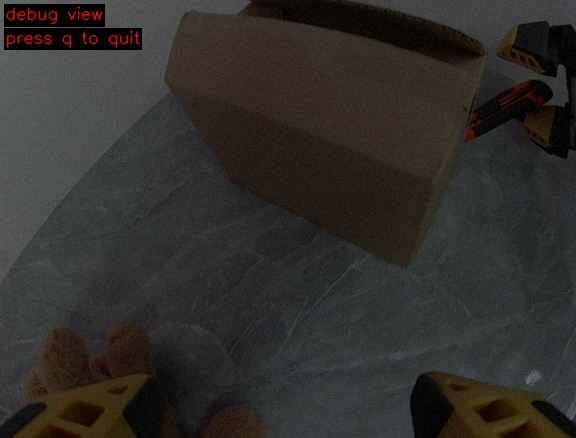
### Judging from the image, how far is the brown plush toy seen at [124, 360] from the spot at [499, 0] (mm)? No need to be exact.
690

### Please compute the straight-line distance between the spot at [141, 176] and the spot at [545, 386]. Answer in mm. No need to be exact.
548

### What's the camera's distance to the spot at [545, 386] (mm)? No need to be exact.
234

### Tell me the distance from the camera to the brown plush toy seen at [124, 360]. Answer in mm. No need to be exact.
275

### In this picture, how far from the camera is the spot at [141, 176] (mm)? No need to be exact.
452

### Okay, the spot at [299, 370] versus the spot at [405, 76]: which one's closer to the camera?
spot at [405, 76]

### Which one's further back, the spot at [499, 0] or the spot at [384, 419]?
spot at [499, 0]

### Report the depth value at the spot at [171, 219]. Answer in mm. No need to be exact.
407

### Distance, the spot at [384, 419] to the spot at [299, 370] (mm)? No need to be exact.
92

